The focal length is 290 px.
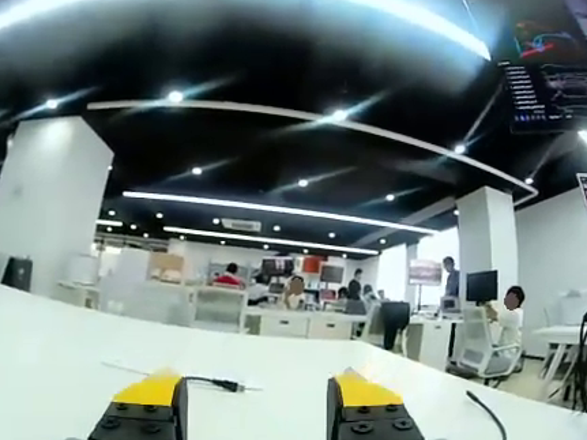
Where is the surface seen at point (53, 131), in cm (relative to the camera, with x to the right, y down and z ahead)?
(-254.0, -103.5, 221.7)

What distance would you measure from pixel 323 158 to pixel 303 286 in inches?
80.47

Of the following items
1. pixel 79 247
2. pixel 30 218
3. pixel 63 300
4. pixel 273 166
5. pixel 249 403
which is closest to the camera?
pixel 249 403

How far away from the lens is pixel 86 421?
19.0 cm

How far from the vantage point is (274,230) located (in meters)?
5.366

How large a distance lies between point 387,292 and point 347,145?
11.281 feet

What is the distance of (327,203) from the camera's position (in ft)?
18.195

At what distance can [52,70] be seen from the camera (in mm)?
2030

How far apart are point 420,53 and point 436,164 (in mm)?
2090

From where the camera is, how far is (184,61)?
2.412 meters

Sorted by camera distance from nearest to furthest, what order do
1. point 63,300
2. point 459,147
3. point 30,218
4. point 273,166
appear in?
point 30,218 < point 63,300 < point 459,147 < point 273,166

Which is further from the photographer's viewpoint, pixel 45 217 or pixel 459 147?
pixel 459 147

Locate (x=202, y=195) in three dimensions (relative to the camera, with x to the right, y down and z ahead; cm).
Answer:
(-166.3, -46.2, 509.8)

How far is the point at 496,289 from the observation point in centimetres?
278.8

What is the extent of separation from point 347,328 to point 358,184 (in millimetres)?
2842

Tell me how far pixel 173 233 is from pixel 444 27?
5160 mm

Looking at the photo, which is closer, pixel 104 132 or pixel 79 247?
pixel 79 247

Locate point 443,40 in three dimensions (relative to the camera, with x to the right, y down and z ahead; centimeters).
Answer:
(133.8, -154.2, 187.9)

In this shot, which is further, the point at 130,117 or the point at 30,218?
the point at 130,117

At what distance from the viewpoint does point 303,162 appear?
4254 mm

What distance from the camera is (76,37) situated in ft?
5.816

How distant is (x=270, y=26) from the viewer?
6.744 ft

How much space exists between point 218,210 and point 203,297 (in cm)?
312.3
